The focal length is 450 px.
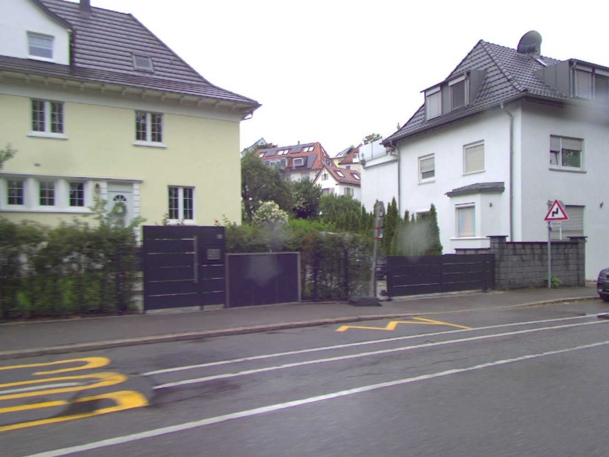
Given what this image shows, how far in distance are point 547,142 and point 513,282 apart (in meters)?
7.55

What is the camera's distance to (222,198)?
19302 mm

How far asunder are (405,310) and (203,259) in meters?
4.85

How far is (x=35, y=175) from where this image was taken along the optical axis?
15885 mm

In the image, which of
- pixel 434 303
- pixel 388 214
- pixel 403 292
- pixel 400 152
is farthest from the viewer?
pixel 400 152

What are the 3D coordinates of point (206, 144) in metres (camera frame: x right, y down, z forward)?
(-4.19, -3.43, 19.02)

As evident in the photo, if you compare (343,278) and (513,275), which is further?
(513,275)

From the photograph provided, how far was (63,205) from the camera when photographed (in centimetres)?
1622

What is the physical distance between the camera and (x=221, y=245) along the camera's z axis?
33.6 feet

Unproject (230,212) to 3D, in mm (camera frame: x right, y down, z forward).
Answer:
(-3222, -646, 19430)

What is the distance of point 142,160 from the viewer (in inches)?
695

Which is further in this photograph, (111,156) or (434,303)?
(111,156)

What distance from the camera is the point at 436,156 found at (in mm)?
23573

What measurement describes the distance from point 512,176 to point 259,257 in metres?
13.5

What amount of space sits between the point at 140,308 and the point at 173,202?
1325 cm

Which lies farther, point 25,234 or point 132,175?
point 132,175

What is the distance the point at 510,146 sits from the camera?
19818mm

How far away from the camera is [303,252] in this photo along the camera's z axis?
1166 centimetres

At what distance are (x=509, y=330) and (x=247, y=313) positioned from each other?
5.00 m

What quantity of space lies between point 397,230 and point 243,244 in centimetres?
1000

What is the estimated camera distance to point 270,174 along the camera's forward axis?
2845 centimetres

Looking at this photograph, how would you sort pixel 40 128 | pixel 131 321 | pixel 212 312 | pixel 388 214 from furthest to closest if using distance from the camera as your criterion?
pixel 388 214, pixel 40 128, pixel 212 312, pixel 131 321

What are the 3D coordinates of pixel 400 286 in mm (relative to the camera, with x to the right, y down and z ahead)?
(2811, 1647, 13423)
